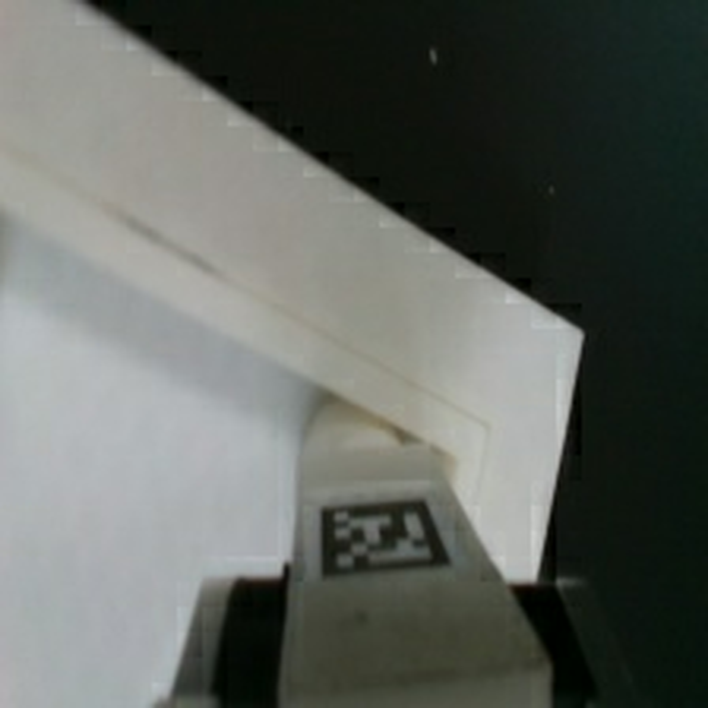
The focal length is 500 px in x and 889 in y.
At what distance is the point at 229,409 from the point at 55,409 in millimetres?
46

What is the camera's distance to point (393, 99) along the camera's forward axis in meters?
0.14

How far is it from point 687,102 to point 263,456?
0.15 meters

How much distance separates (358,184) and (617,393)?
94 mm

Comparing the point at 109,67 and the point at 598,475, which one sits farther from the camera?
the point at 598,475

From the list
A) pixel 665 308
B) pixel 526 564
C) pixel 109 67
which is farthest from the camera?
pixel 665 308

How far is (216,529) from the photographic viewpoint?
0.15 meters

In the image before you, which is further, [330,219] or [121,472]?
[121,472]

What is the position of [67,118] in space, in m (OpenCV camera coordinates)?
(-0.061, -0.027, 0.106)

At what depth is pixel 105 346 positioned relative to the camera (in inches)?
5.38

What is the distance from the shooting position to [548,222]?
6.10 inches

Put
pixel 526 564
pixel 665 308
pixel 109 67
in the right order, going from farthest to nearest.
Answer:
pixel 665 308 → pixel 526 564 → pixel 109 67

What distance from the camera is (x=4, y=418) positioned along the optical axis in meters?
0.13

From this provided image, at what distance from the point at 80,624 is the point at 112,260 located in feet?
0.23

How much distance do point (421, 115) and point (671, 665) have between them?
0.14m

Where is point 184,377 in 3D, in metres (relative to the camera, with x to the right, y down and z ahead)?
(-0.049, 0.005, 0.141)

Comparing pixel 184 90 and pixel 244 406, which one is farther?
pixel 244 406

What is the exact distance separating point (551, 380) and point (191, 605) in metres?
0.11

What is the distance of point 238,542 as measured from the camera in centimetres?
14.8

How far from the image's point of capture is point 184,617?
14.7 centimetres

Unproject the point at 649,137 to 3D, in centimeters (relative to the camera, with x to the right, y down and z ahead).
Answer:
(9.2, -3.7, 15.8)

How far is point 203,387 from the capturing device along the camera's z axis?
14.2cm

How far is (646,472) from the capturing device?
0.554 ft
